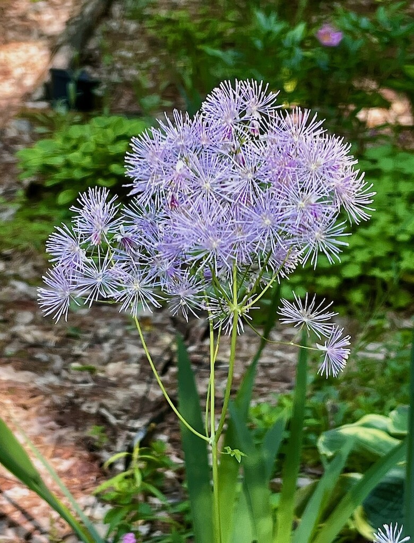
Input: How far is the broad green leaf blade located at (361, 436) from the black plastic plant pot located at (72, 89)?
Output: 1.41 m
Input: The black plastic plant pot and the broad green leaf blade located at (361, 436): which one is nearer to the camera?
Output: the broad green leaf blade
Input: Set the gripper width for the black plastic plant pot: how wide is it?
Output: 0.13 m
